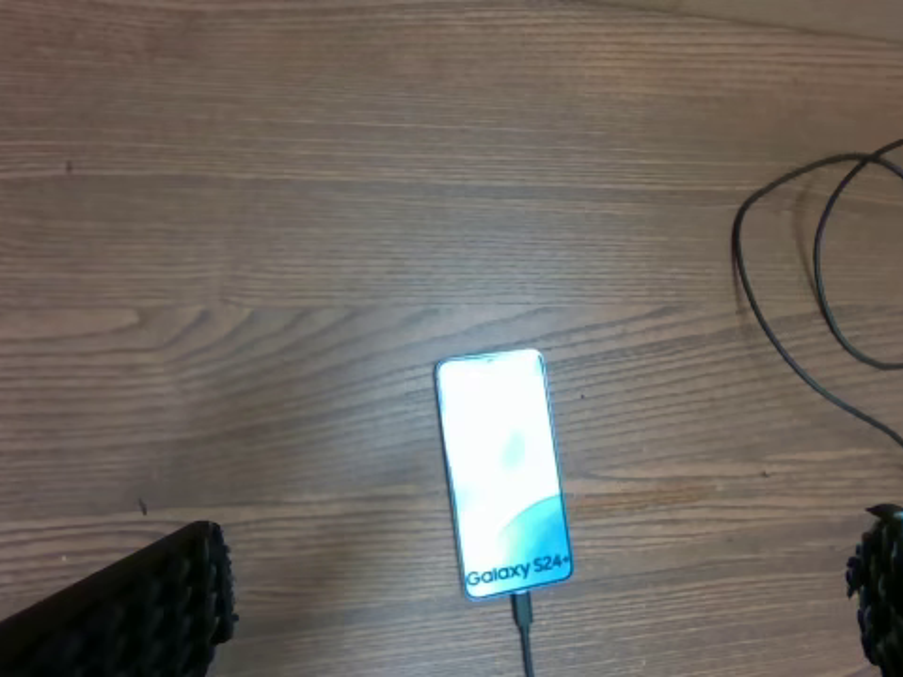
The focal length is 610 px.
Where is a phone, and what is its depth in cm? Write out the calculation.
Location: (493, 393)
Edges: (486, 353), (520, 590)
Size in pixels = sqrt((520 - 486)**2 + (590 - 353)**2) = 239 px
Real size ~ 15.8 cm
Distance = focal length * real size / size in pixels = 610 * 15.8 / 239 = 40.3 cm
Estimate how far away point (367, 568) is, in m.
0.387
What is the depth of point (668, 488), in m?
0.447
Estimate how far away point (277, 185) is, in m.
0.411
